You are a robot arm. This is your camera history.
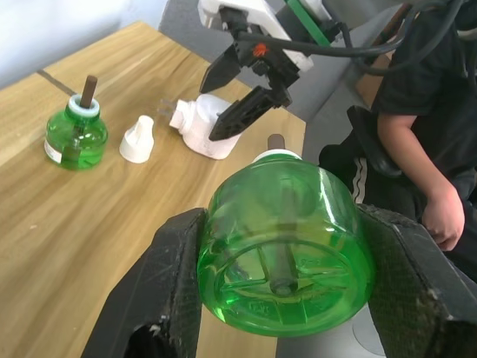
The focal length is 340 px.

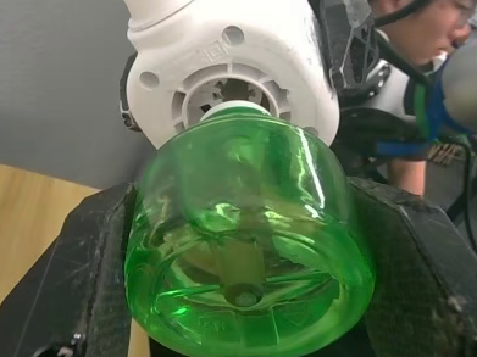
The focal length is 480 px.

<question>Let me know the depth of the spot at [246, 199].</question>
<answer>Roughly 7.7 cm.</answer>
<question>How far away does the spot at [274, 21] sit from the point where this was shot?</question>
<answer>Roughly 12.1 cm.</answer>
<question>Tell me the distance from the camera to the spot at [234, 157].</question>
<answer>Roughly 8.6 cm.</answer>
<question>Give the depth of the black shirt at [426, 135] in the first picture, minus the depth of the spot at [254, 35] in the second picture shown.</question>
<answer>70.1 cm.</answer>
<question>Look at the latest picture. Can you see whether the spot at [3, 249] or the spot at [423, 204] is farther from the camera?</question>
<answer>The spot at [3, 249].</answer>
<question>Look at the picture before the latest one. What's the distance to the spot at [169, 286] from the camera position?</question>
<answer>Roughly 6.2 cm.</answer>
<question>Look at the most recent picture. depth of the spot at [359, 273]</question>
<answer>Roughly 8.1 cm.</answer>
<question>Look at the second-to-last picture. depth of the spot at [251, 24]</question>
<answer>Roughly 26.6 cm.</answer>
